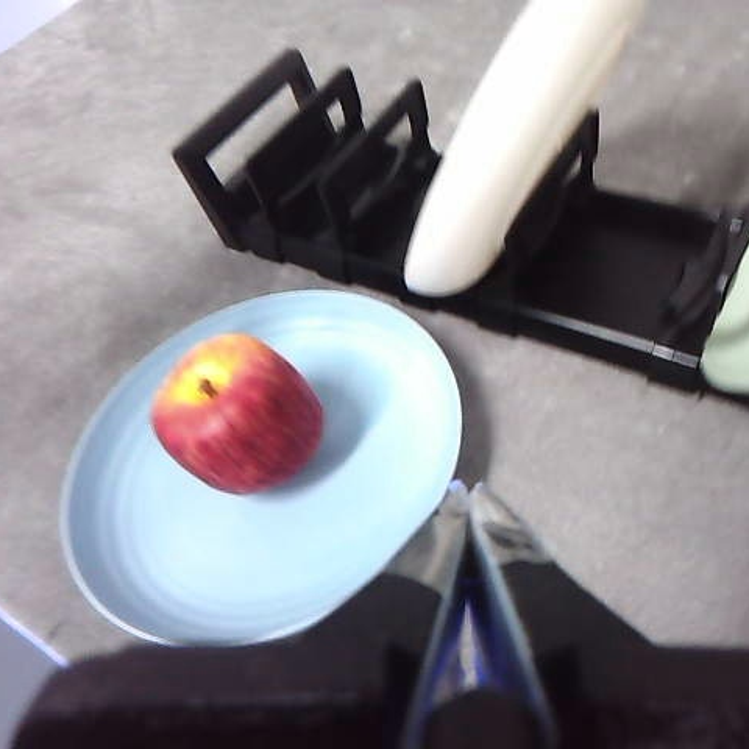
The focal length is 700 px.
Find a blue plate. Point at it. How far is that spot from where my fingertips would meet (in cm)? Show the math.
Where the fingertips would meet: at (468, 508), depth ~ 13.4 cm
Blue plate: at (181, 560), depth ~ 33.6 cm
Forward = object depth - fingertip depth = 33.6 - 13.4 = 20.2 cm
Right of the fingertips ~ -13.7 cm
Down from the fingertips ~ 6.4 cm
Total distance = sqrt(forward**2 + right**2 + down**2) = sqrt(20.2**2 + (-13.7)**2 + 6.4**2) = 25.2 cm
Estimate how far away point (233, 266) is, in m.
0.464
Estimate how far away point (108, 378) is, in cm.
42.1
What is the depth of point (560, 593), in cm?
9.1
